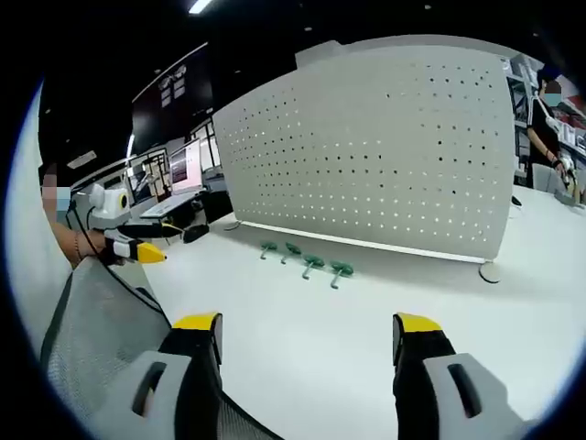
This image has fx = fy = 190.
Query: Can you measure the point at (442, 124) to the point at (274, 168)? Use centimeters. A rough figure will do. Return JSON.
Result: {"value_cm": 36}
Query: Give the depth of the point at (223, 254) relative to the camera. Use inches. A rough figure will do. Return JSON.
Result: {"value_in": 18}
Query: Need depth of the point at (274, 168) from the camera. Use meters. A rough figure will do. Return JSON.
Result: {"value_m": 0.44}
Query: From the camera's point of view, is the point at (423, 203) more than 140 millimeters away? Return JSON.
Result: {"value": true}
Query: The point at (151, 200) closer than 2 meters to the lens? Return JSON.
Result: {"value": false}
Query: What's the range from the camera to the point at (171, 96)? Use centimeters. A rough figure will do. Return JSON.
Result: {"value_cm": 56}
